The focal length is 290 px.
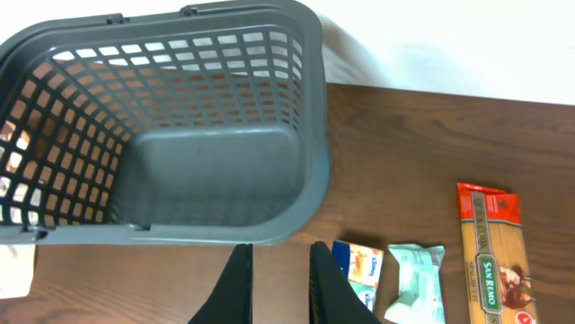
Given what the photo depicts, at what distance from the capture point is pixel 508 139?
0.533m

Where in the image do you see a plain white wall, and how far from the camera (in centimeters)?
(431,45), 49.4 centimeters

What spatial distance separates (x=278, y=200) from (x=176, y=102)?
0.255 metres

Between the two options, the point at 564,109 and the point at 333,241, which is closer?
the point at 333,241

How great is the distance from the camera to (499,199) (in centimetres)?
45.5

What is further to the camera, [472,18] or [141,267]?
[141,267]

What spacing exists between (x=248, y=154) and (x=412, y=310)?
1.193 feet

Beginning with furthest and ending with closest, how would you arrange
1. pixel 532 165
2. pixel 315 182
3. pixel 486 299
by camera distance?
pixel 532 165 → pixel 486 299 → pixel 315 182

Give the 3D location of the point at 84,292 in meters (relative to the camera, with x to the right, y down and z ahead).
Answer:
(-0.355, 0.234, 0.511)

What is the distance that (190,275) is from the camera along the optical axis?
500 mm

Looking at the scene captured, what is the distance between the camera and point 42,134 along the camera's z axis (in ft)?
1.402

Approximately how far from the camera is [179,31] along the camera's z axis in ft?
1.304

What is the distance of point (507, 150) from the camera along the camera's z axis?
524 millimetres

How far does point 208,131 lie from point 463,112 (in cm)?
50.3

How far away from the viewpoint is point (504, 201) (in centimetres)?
45.3

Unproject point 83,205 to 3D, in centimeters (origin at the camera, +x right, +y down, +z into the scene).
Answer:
(-33.3, 7.4, 47.8)

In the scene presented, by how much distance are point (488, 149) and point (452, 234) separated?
180 millimetres

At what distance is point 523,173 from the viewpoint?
50.3 cm
